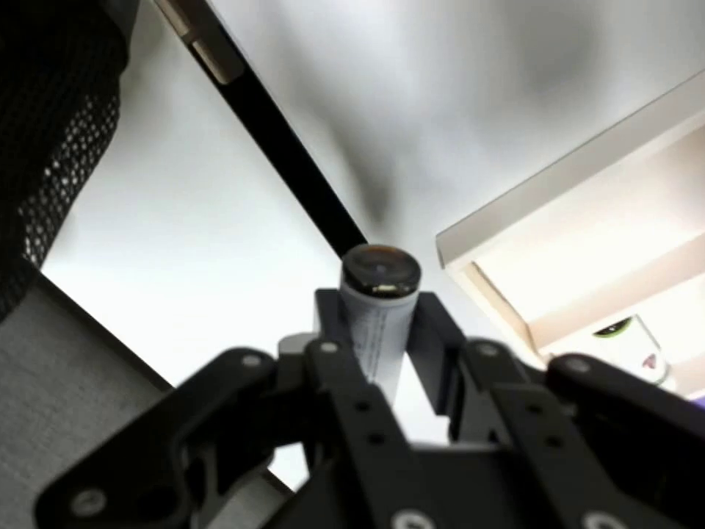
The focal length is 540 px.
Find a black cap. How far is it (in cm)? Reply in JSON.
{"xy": [381, 269], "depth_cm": 16.7}
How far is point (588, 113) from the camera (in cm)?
23.8
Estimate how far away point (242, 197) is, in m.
0.28
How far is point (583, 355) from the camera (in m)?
0.12
